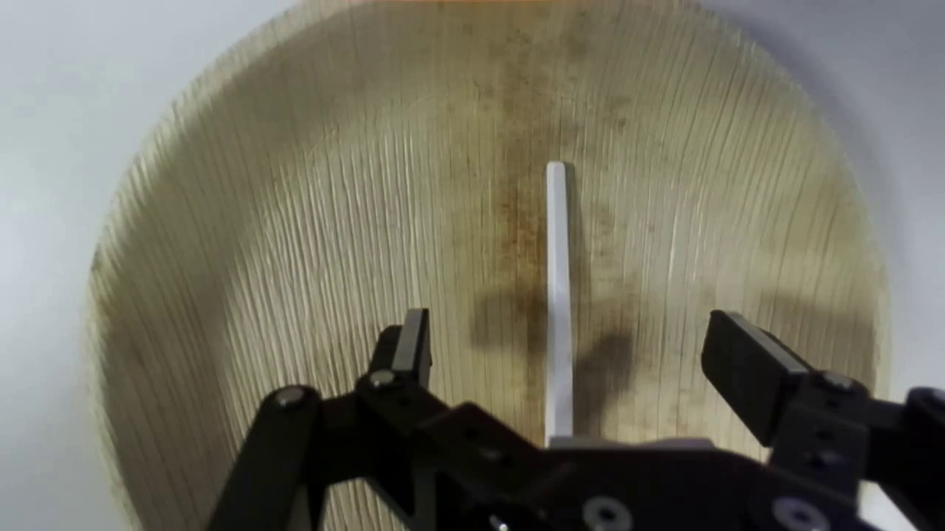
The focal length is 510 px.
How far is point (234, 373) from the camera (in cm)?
17.3
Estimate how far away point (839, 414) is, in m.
0.101
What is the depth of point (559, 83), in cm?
16.3
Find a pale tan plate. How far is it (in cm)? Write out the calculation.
Location: (329, 201)
Endpoints: (91, 286), (855, 188)
Size in the image = √((855 - 91)² + (286 - 188)²) = 770 px
Actual size ≈ 22.8 cm
Distance from the camera = focal length · actual size / size in the image = 510 · 22.8 / 770 = 15.1 cm
